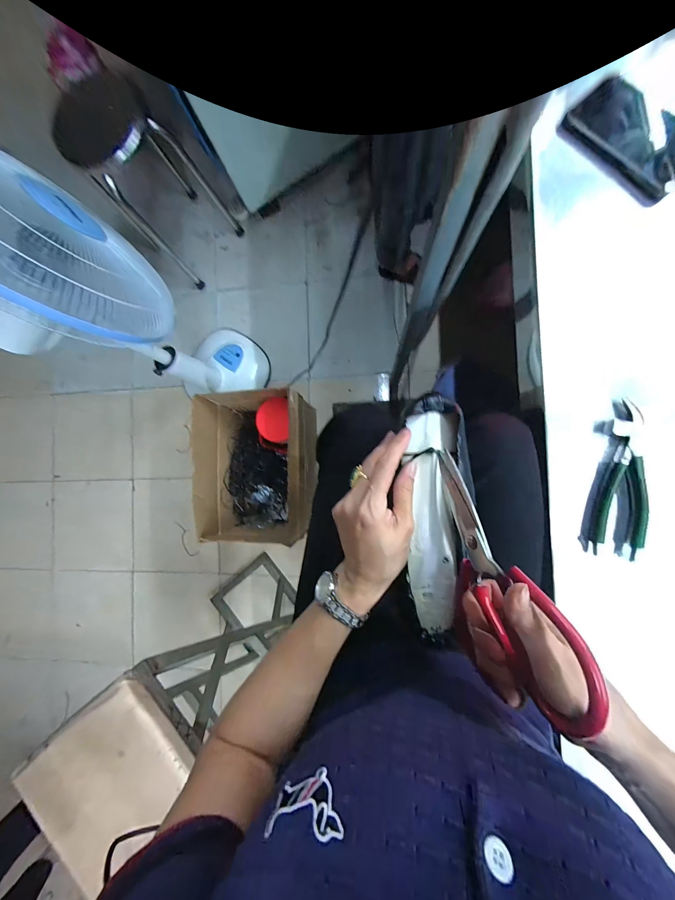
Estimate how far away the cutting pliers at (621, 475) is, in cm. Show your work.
Edges: (636, 405), (616, 553)
Physical span across the line of sight ≈ 18.4 cm
Span in pixels = √((636 - 616)² + (553 - 405)²) = 149 px
Focal length ≈ 300 px
Distance from the camera = focal length × physical span / span in pixels = 300 × 18.4 / 149 = 37.0 cm
